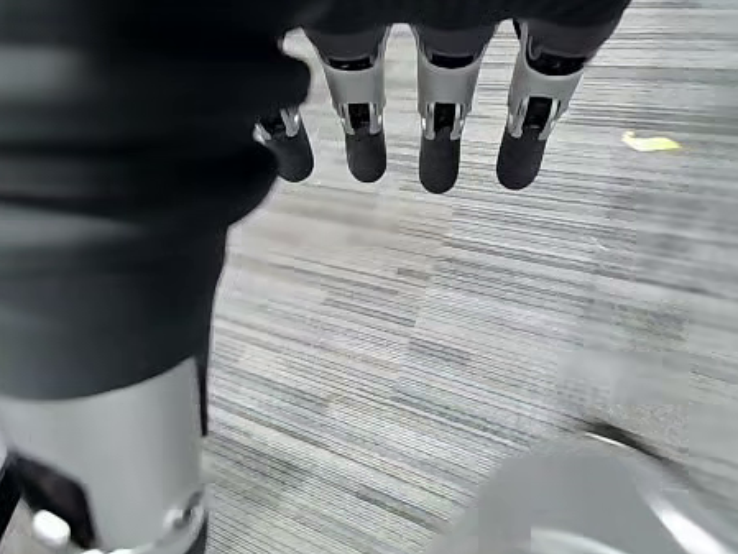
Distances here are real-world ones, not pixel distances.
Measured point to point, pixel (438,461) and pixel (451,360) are 0.12 m apart.
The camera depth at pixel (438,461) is 0.59 m.
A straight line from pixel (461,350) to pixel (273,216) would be 0.39 m long.
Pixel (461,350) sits 0.63 m from the camera.
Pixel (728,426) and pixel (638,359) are 0.10 m apart.
